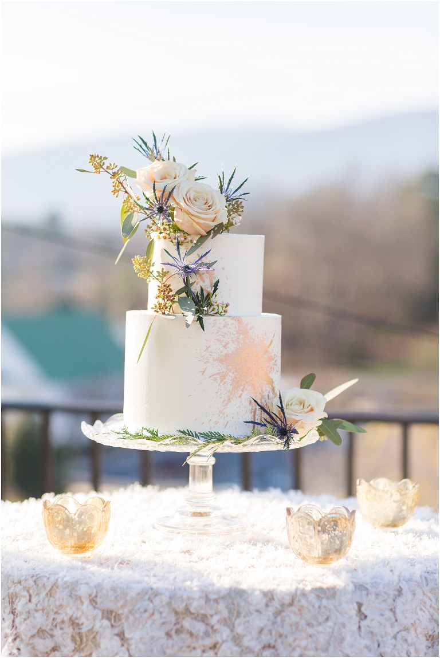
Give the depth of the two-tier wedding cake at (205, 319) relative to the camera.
46.1 in from the camera.
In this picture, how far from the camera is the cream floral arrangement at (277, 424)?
Approximately 45.9 in.
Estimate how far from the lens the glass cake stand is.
Its depth is about 48.7 in.
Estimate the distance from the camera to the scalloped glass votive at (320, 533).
About 42.1 in from the camera.
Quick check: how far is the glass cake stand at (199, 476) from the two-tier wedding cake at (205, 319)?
8.7 in or so.
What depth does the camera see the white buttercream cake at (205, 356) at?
The depth is 46.0 in.
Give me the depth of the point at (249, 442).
Maybe 44.5 in.
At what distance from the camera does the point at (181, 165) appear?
Maybe 46.5 in.
